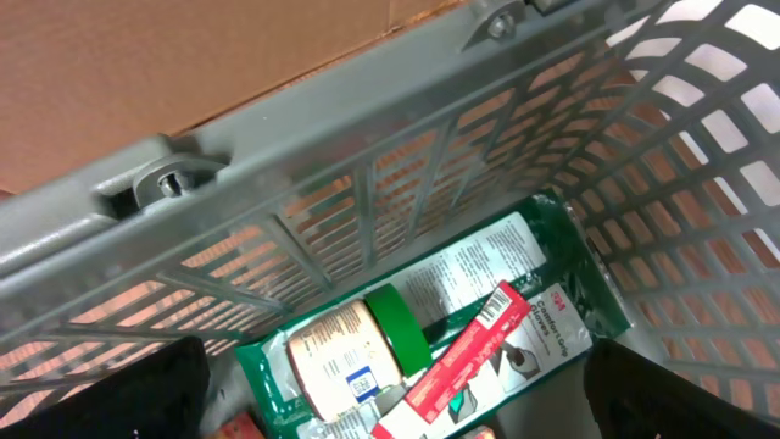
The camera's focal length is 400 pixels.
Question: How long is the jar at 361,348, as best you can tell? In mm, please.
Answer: 83 mm.

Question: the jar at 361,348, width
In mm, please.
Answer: 60 mm.

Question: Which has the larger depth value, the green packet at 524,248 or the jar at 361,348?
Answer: The green packet.

